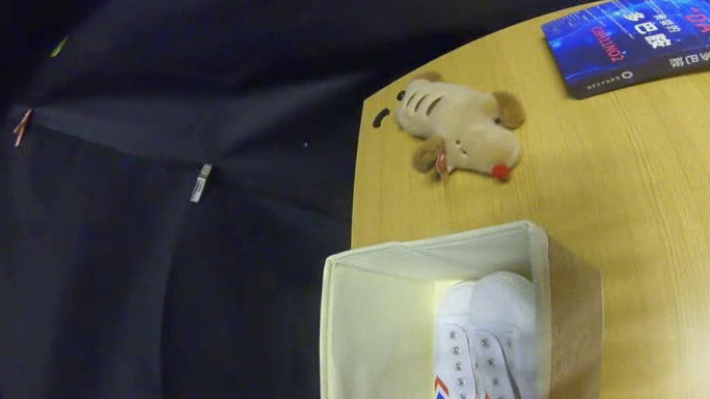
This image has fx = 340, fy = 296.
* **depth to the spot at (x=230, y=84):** 744 mm
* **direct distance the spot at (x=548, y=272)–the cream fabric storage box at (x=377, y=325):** 215 mm
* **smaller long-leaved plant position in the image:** No smaller long-leaved plant in this image
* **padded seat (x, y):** Padded seat not visible
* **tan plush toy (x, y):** (x=465, y=127)
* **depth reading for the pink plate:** Not found
